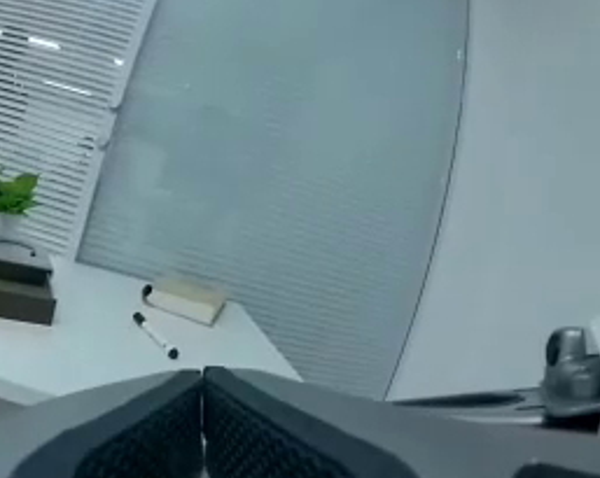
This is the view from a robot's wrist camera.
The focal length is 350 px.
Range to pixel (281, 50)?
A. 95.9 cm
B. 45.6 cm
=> A.
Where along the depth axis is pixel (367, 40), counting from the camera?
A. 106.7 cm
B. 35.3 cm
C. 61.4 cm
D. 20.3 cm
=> A.
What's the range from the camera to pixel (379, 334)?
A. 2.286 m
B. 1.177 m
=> B.
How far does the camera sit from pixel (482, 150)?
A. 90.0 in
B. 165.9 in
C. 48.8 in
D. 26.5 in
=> C.
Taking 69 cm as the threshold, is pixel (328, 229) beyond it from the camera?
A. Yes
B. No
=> A.
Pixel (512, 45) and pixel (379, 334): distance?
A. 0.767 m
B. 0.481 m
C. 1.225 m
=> C.
